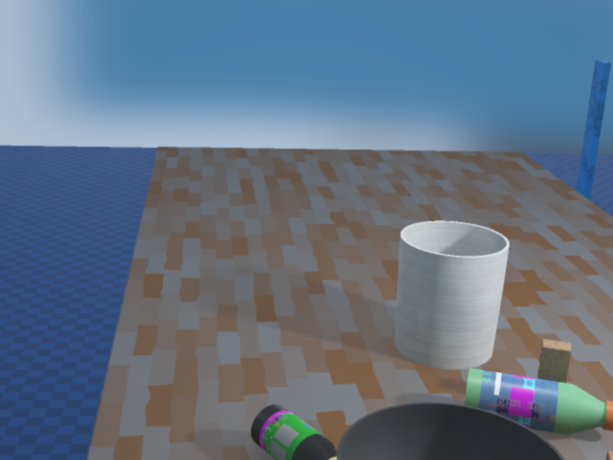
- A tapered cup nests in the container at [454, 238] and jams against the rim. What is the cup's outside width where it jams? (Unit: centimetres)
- 12.6 cm
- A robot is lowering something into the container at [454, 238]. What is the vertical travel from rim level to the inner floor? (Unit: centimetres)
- 14.1 cm
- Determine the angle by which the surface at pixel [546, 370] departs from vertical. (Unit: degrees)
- 0 degrees
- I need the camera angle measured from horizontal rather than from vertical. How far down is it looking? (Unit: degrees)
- 19 degrees
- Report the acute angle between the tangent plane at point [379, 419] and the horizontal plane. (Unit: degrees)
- 84 degrees
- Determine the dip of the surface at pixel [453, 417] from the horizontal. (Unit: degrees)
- 81 degrees
